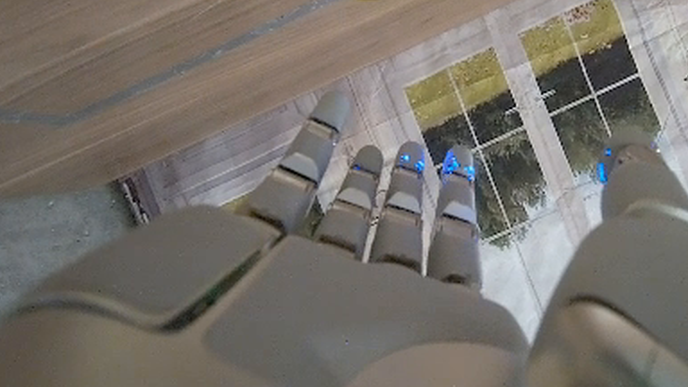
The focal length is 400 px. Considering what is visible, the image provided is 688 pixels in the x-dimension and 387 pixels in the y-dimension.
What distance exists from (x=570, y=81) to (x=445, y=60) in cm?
19.9

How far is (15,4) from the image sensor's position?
26.9cm

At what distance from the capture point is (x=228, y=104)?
0.56 m

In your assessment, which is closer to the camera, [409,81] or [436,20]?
[436,20]

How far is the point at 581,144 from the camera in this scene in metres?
0.55

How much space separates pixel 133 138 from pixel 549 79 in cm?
57.1

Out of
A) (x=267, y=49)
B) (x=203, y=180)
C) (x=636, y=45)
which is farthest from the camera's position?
(x=203, y=180)

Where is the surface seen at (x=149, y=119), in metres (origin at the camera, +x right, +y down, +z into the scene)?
(-0.209, -0.080, 0.516)

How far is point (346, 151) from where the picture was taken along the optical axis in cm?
65.6

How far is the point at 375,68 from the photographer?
62.7 centimetres

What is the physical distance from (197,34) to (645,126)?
1.946 ft

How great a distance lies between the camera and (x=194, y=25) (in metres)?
0.35

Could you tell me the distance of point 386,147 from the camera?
63.7cm

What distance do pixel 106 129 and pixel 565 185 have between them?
0.59 meters

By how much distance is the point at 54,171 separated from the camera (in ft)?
1.89

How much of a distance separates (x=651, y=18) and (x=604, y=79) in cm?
11.0

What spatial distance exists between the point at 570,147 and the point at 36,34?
0.59m

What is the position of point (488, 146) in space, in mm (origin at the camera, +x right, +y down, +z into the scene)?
(228, -69, 590)

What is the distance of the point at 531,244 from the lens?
0.58 metres

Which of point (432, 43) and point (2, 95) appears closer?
point (2, 95)

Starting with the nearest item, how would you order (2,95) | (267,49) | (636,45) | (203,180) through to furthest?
1. (2,95)
2. (267,49)
3. (636,45)
4. (203,180)

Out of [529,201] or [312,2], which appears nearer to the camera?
[312,2]

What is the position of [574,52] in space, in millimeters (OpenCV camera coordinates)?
(352, -201, 538)
